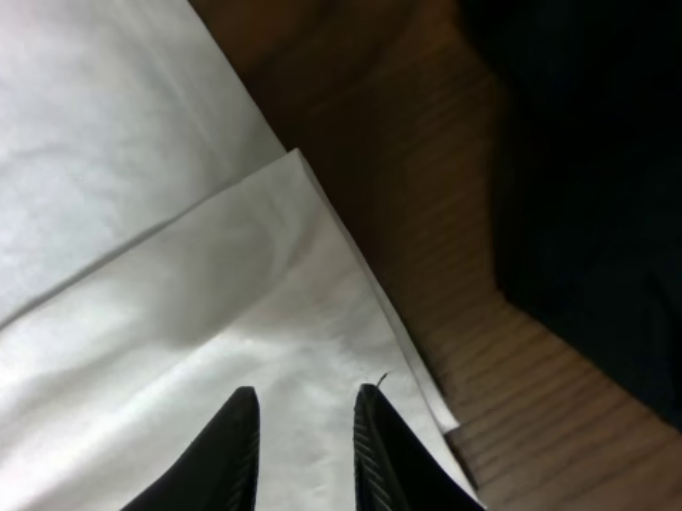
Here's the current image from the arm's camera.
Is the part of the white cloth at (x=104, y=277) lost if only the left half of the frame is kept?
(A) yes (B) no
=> (B)
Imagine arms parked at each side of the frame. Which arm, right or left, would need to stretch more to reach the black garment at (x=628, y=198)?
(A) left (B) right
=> (A)
